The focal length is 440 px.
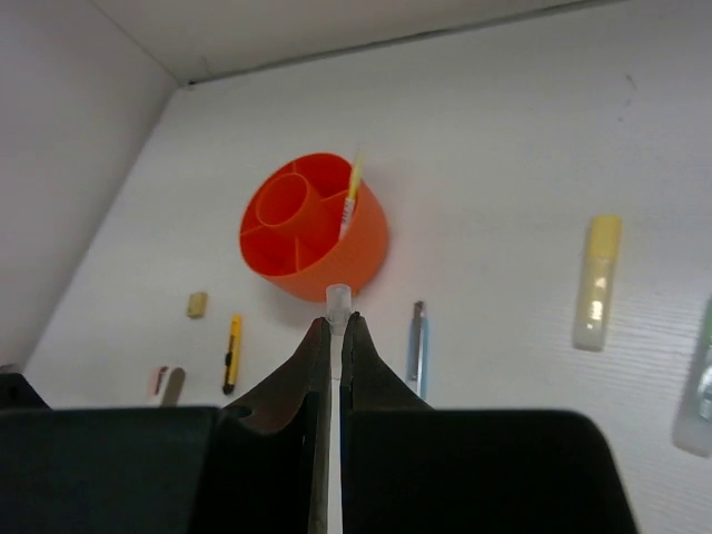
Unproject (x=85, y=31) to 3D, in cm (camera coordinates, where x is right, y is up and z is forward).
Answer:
(-50.2, 44.0, 80.0)

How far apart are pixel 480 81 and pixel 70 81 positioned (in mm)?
724

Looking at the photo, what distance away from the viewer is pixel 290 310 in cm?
52.2

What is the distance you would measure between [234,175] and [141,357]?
303 millimetres

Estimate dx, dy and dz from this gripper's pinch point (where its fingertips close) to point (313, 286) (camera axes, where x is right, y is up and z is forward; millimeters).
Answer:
(-39, 3, 286)

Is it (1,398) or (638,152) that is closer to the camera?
(1,398)

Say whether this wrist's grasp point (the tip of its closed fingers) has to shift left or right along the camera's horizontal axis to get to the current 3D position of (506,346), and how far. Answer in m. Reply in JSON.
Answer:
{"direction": "right", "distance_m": 0.138}

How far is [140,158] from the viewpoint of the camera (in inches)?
34.01

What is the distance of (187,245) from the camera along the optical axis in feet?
2.203

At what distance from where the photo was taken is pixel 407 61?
616 mm

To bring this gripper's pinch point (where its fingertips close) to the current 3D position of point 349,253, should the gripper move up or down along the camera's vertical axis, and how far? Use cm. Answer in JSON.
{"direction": "up", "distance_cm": 3.6}

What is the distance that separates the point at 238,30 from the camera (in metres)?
0.758

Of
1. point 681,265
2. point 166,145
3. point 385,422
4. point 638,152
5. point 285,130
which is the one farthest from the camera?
point 166,145

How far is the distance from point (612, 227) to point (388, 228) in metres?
0.226

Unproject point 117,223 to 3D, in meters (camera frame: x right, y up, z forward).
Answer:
(-0.440, 0.086, 0.797)

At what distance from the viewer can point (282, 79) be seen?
2.453ft

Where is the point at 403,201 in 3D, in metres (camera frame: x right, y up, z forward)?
(0.053, 0.080, 0.513)

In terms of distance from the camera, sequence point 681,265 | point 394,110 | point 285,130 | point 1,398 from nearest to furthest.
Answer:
point 1,398
point 681,265
point 394,110
point 285,130

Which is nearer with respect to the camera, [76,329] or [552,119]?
[552,119]

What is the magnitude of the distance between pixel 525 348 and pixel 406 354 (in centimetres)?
11.1

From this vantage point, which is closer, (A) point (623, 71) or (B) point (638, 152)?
(B) point (638, 152)

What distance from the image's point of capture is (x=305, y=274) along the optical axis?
1.359 ft

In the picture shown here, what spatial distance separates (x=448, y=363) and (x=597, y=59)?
36.7cm

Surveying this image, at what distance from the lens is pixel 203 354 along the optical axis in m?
0.560

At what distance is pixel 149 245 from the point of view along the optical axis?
2.356 feet

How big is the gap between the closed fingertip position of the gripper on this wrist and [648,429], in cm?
29.2

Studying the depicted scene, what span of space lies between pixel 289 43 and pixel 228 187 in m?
0.282
